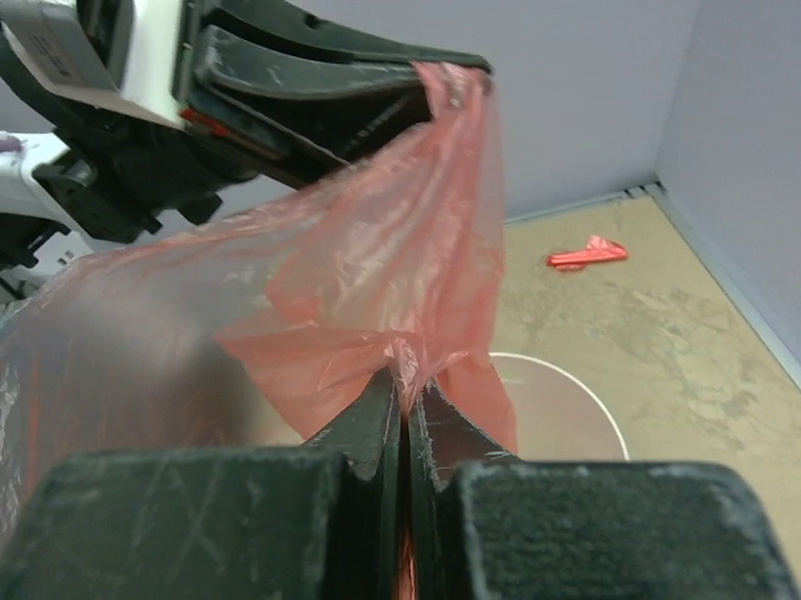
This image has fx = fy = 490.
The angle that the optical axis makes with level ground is 49 deg.
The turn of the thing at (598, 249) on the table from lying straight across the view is 3 deg.
